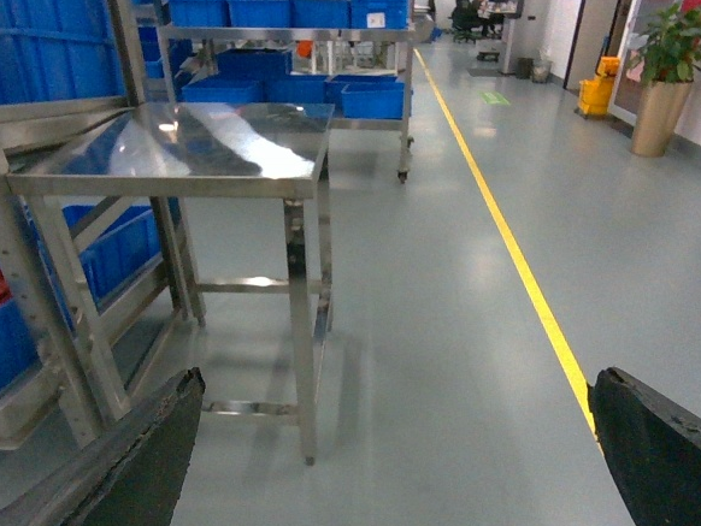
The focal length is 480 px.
Q: Estimate depth: the spot at (171, 359). In feet, please. Leave out the unit.
A: 5.3
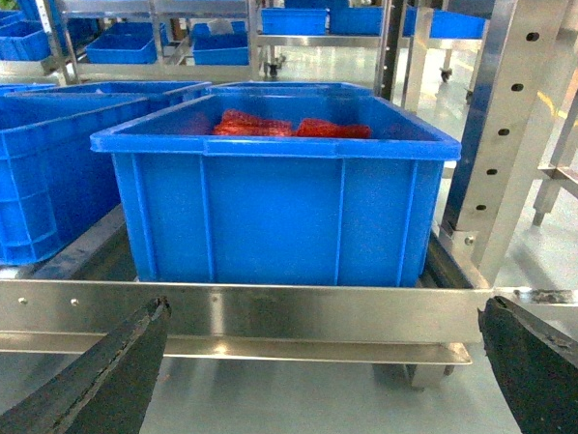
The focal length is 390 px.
Q: Estimate depth: the spot at (500, 359). In feet, please. Leave out the unit.
A: 0.3
